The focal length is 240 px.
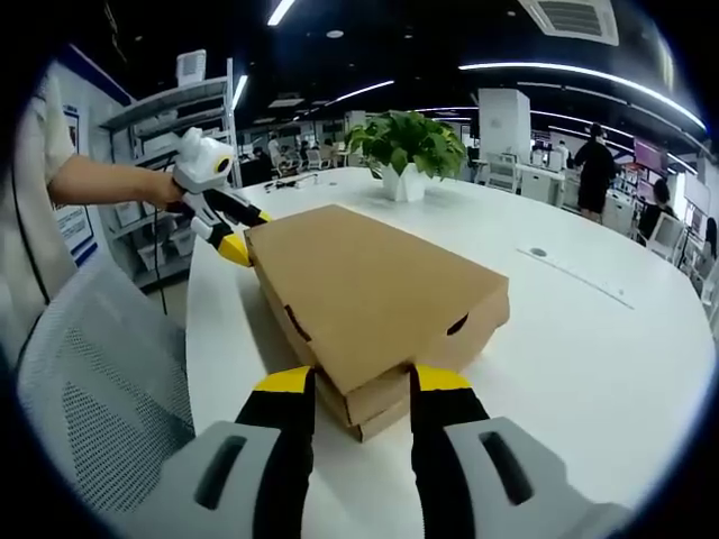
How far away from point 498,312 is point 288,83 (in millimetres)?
5664

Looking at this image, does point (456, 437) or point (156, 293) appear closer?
point (456, 437)

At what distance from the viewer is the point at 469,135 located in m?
4.68

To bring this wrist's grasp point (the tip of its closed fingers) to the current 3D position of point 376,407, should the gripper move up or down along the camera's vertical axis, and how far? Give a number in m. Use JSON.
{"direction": "down", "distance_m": 0.020}

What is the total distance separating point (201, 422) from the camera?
0.475 ft

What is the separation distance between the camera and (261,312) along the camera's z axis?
0.29 m

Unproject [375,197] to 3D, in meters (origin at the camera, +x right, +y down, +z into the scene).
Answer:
(0.055, -0.239, 0.802)

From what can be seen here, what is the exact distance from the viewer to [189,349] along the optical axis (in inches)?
8.86

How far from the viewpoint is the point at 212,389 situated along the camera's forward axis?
182 mm

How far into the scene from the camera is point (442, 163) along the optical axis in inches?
24.50

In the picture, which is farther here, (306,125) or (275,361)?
(306,125)

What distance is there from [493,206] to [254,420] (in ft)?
2.71

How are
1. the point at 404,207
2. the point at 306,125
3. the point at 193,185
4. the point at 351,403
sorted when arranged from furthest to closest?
1. the point at 306,125
2. the point at 404,207
3. the point at 193,185
4. the point at 351,403

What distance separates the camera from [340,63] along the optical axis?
316.7 cm

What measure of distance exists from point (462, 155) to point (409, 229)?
1.284 ft

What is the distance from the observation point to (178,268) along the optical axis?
1.82m

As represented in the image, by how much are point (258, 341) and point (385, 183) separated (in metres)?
0.65

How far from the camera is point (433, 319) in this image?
0.13 meters

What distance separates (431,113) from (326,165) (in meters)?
3.17

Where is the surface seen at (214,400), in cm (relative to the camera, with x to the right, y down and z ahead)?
(-14.2, 13.1, 17.0)

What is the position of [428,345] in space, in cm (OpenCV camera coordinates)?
(3.5, 4.1, 11.3)

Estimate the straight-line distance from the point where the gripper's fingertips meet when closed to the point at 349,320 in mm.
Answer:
30

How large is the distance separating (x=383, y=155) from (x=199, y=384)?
2.203 feet

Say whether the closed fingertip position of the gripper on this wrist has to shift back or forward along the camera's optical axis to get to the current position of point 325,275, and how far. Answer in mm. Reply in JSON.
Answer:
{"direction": "forward", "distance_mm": 49}

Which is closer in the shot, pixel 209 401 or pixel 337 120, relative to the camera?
pixel 209 401

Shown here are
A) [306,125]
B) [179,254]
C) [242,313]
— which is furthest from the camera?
[306,125]

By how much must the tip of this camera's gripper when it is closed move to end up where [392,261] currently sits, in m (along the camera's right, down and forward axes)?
(0.015, -0.059, 0.060)
